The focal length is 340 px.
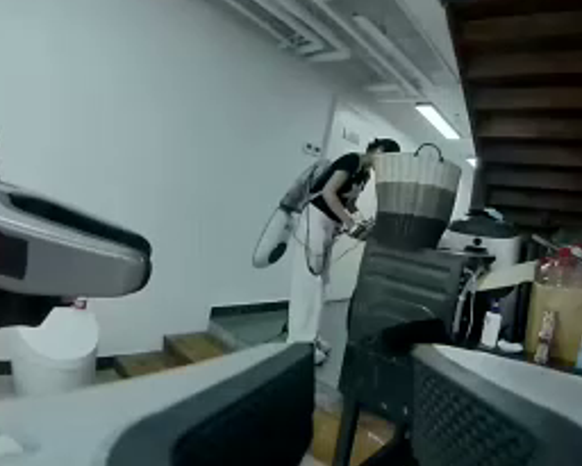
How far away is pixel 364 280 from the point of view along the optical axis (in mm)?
1681

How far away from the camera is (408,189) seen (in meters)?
1.440

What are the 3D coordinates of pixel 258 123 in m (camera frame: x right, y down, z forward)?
(-0.272, -0.836, 2.600)

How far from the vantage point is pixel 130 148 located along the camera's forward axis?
2.001m

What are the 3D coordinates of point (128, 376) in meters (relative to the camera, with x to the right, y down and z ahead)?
(-0.964, 0.848, 1.974)

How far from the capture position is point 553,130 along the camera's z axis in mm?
1971

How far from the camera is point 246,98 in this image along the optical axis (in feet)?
8.136

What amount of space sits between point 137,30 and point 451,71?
2.463m

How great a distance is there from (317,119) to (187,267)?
169.3 centimetres

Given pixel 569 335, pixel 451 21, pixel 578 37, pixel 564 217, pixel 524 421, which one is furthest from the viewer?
pixel 564 217

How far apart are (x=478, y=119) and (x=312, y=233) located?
160.6cm

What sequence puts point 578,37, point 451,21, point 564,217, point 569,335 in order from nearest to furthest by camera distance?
point 569,335
point 578,37
point 451,21
point 564,217

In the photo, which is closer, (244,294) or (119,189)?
(119,189)

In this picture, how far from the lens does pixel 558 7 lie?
4.493ft

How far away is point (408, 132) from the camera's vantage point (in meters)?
3.970

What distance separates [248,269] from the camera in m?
2.805

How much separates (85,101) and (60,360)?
1317 millimetres

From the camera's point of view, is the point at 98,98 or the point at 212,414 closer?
the point at 212,414

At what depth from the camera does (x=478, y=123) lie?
7.747ft

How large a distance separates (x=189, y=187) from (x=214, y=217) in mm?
295

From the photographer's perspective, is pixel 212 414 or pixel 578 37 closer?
pixel 212 414

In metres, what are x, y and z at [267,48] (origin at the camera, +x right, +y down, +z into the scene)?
(-0.231, -1.440, 2.503)

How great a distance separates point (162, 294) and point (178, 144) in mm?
989
